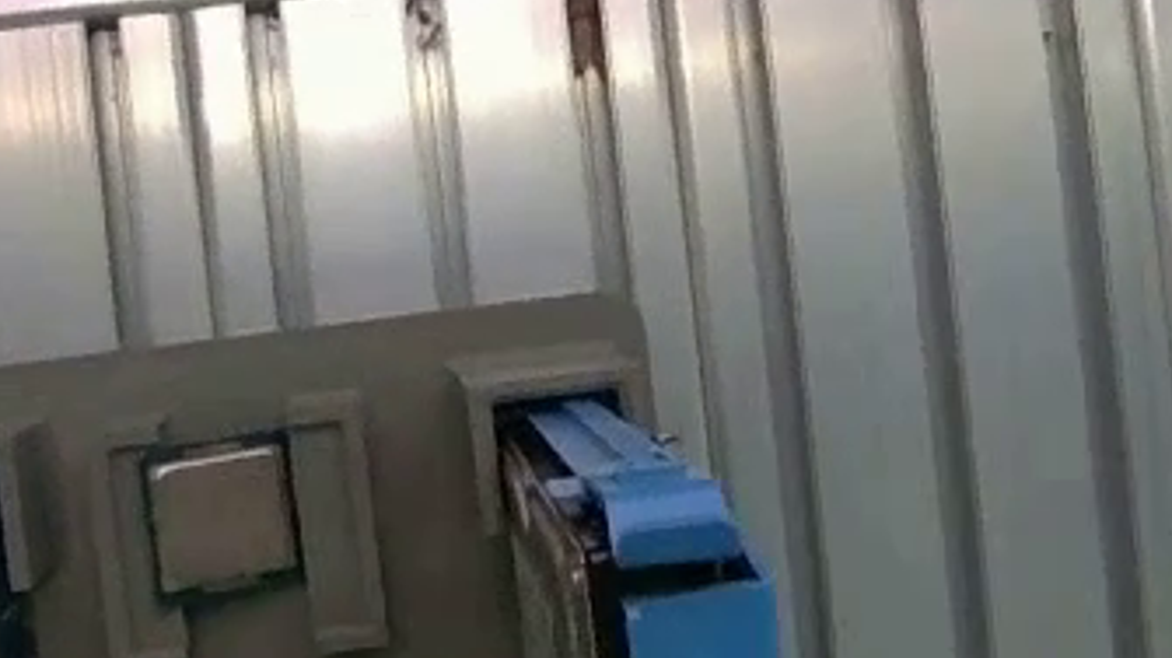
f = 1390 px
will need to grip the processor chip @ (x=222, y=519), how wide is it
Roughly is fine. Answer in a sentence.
To grasp the processor chip @ (x=222, y=519), the gripper must open about 3 cm.

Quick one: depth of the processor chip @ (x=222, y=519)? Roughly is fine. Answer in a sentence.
Along the camera's viewing axis, the processor chip @ (x=222, y=519) is 32 cm out.

